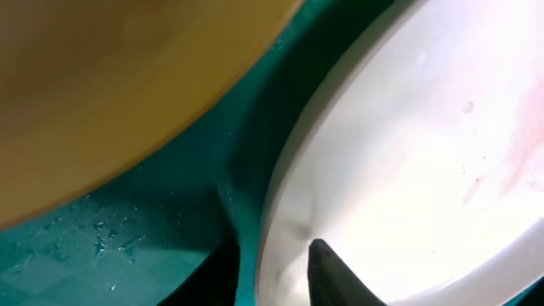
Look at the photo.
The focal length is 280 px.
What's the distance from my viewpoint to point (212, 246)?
9.5 cm
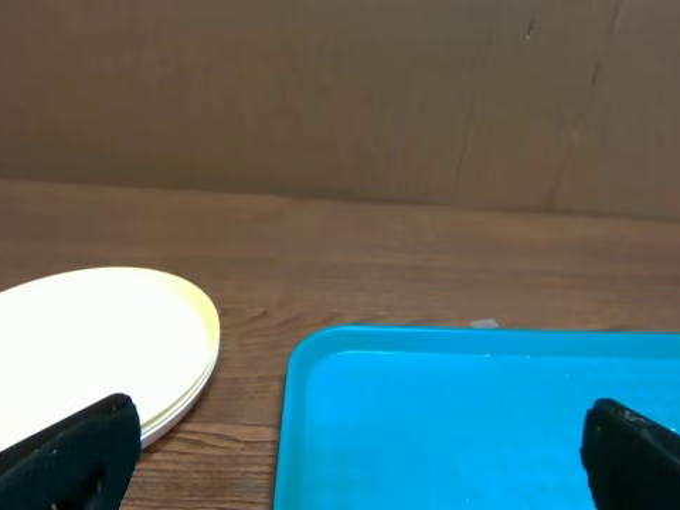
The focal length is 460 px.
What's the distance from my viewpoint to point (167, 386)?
31.5 cm
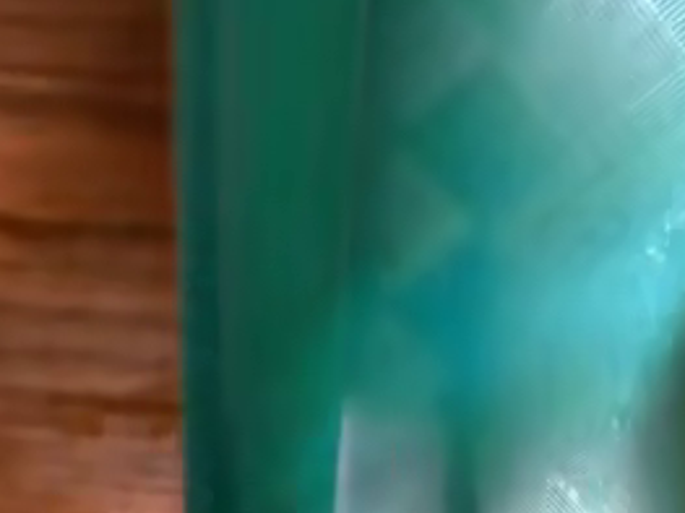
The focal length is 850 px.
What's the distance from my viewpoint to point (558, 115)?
8.4 cm
